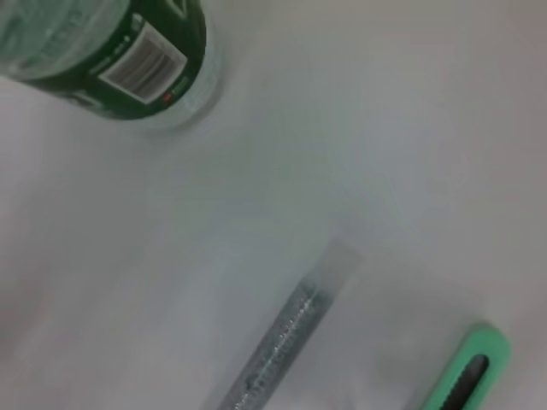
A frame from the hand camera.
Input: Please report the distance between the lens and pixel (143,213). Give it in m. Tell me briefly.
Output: Close to 0.215 m.
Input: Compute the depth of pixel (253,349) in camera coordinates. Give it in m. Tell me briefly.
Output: Somewhere near 0.203 m.
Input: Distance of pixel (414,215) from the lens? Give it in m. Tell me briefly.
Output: 0.195 m or so.
